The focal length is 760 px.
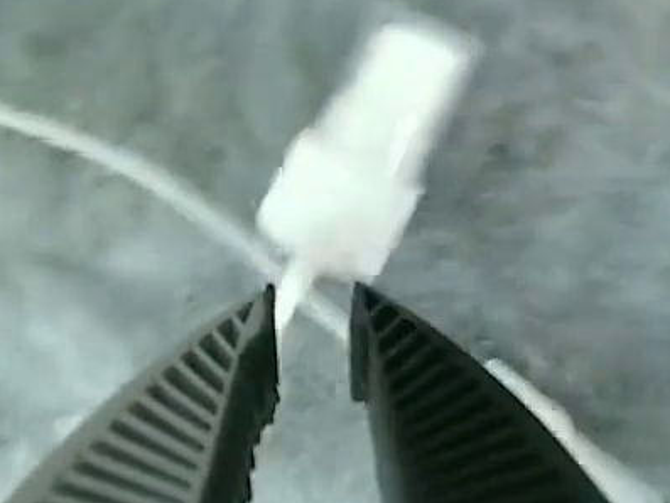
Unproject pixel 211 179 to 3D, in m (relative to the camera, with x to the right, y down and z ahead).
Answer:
(-0.023, -0.014, 0.144)

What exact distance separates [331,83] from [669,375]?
0.086 metres

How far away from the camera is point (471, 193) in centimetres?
13.9

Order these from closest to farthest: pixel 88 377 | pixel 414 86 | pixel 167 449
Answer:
1. pixel 167 449
2. pixel 414 86
3. pixel 88 377

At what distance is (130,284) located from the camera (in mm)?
153

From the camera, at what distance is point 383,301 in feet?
0.415

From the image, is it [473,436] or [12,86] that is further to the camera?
[12,86]

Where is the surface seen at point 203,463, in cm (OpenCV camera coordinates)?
(-1.6, 2.6, 9.4)

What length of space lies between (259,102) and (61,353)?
0.068 meters

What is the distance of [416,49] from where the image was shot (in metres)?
0.129

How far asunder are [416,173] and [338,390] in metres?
0.049

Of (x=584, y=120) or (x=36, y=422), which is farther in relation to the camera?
(x=36, y=422)

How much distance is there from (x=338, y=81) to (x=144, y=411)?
2.60 inches

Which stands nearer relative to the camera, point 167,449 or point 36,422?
point 167,449

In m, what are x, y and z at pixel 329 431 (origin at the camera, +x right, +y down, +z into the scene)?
(-0.001, 0.037, 0.159)

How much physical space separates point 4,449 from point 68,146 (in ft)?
0.233

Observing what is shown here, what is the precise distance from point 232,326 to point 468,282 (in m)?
0.049

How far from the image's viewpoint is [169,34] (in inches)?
5.35

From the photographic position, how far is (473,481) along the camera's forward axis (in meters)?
0.092

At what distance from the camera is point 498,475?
0.304ft

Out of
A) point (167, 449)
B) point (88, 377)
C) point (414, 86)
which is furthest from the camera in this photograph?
point (88, 377)

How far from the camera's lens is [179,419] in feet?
0.331

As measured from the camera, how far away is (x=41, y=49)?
140 millimetres
